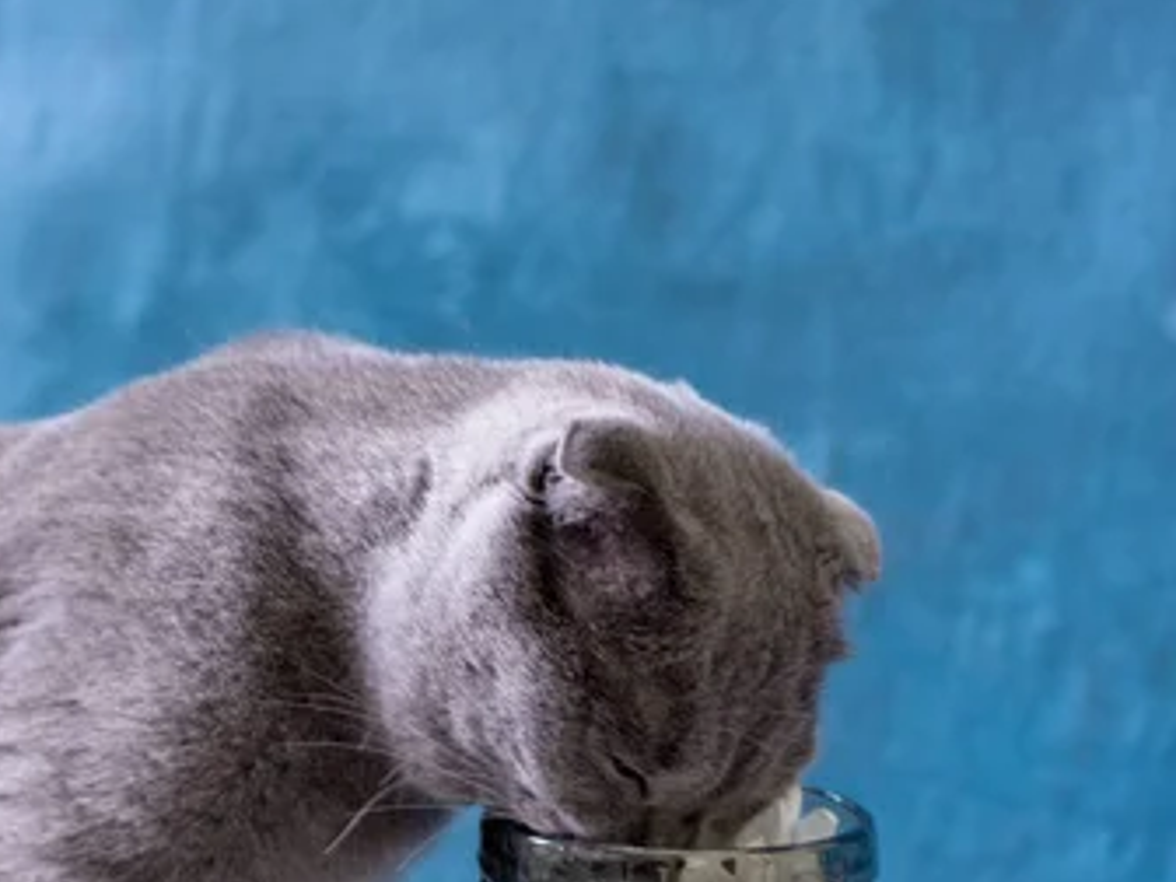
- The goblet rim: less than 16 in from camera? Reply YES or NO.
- NO
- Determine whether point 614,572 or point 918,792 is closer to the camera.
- Comparing how far point 614,572 and point 918,792 are from the camera, the nearer is point 614,572.
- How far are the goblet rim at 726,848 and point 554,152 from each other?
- As the crow flies, the goblet rim at 726,848 to point 554,152 is 16 in.
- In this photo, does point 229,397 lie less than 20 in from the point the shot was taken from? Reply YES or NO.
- NO
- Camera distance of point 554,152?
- Looking through the camera, point 554,152 is about 53 in away.
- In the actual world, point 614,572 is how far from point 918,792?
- Point 614,572 and point 918,792 sit about 16 in from each other.
